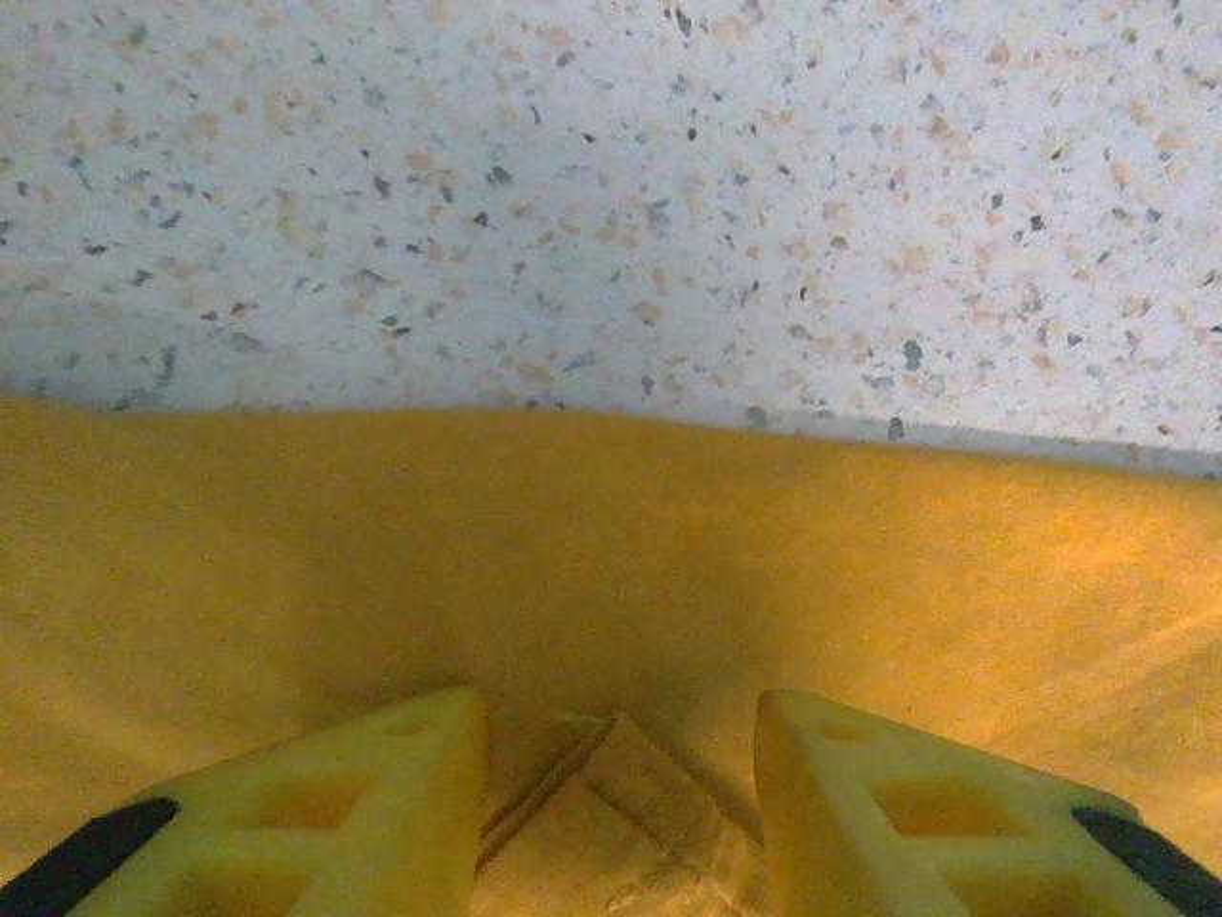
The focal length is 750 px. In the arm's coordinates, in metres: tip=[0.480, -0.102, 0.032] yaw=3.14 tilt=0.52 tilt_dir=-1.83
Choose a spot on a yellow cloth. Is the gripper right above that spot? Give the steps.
Yellow cloth: pixel (573, 556)
Spot straight below the gripper: (611, 707)
Error right in the picture: about -0.005 m
Error up in the picture: about 0.021 m
Picture right, in the arm's axes = (cos(yaw), sin(yaw)) = (cos(3.14), sin(3.14)) = (-1.000, 0.002)
Picture up, in the arm's axes = (-sin(yaw), cos(yaw)) = (-0.002, -1.000)
Move = error right * picture right + error up * picture up = -0.005 * (-1.000, 0.002) + 0.021 * (-0.002, -1.000) = (0.005, -0.021) m
Target = tip + move = (0.480, -0.102) + (0.005, -0.021) = (0.485, -0.123) m
Length of the move = sqrt(0.005^2 + (-0.021)^2) = 0.022 m
Lined up (within 0.02 m)? 0.022 >= 0.02, so no
